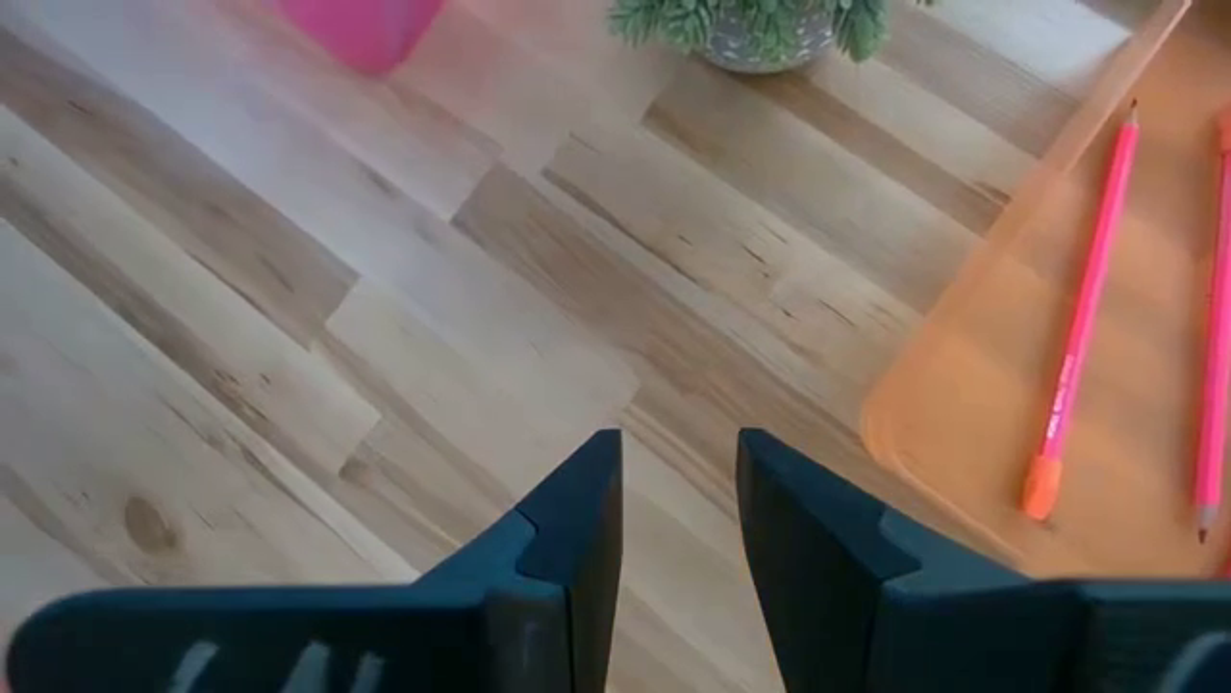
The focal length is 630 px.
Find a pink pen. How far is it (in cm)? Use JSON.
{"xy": [1041, 491], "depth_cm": 25.2}
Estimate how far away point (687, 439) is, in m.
0.273
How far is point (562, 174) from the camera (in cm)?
29.3
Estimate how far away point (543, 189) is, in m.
0.293
